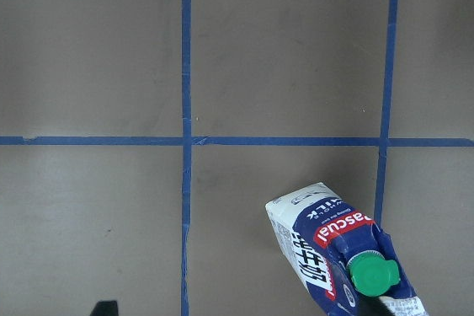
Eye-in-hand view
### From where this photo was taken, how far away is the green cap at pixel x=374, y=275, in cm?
29.3 cm

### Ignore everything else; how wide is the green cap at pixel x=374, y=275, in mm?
35 mm

